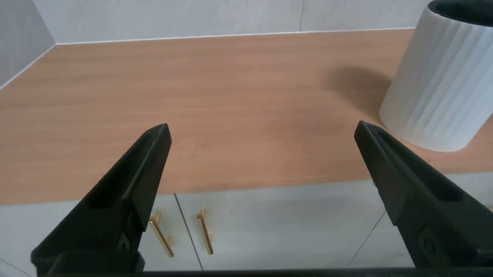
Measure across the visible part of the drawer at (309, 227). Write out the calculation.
Physical size: about 38.2 cm
Opposite edges: (191, 236), (376, 222)
Size in pixels = sqrt((376 - 191)^2 + (236 - 222)^2) = 186 px
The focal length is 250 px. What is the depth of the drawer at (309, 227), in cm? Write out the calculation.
Distance = focal length * physical size / size in pixels = 250 * 38.2 / 186 = 51.3 cm
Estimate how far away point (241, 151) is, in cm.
41.6
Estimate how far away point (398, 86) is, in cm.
40.5
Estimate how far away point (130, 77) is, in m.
0.62
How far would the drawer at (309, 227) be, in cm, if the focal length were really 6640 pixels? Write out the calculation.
Distance = focal length * physical size / size in pixels = 6640 * 38.2 / 186 = 1363.7 cm
